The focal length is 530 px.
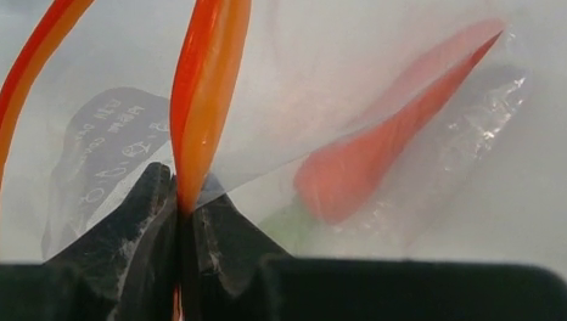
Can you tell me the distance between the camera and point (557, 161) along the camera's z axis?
1.116 feet

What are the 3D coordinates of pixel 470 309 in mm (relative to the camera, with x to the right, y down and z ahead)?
(11, 9, 36)

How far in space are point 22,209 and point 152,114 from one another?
0.141 meters

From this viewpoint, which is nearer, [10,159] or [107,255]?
[107,255]

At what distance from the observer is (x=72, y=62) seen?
0.413 meters

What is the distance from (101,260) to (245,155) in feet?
0.970

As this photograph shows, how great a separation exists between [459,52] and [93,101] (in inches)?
10.64

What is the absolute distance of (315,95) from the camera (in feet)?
1.229

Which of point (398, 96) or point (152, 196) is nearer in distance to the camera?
point (152, 196)

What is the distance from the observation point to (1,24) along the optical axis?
1.415 feet

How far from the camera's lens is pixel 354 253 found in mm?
359

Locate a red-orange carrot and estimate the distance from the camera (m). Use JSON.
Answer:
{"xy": [389, 127], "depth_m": 0.357}

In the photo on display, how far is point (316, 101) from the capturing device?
37.4 cm

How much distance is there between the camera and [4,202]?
41.6 cm

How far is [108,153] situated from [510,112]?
28.0 cm

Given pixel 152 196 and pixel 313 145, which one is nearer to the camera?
pixel 152 196

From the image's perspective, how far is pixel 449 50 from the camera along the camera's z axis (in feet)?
1.161

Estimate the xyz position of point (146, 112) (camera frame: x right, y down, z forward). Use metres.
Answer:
(-0.106, -0.037, 0.395)
